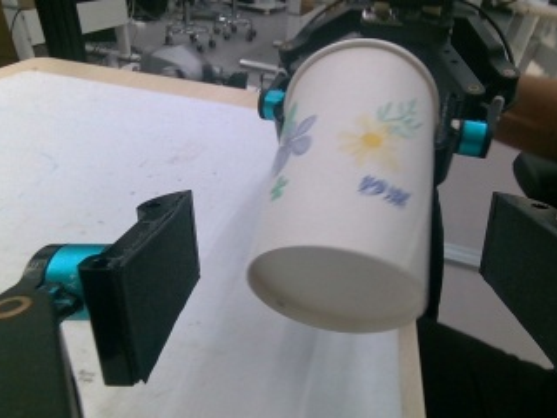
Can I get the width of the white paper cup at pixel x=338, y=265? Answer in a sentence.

A gripper closing on the white paper cup at pixel x=338, y=265 needs an opening of about 5.0 cm.

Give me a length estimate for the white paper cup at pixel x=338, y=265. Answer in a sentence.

In the real world, the longest dimension of the white paper cup at pixel x=338, y=265 is about 10.6 cm.

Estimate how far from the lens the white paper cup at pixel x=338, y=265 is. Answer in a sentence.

The depth of the white paper cup at pixel x=338, y=265 is 10.2 cm.

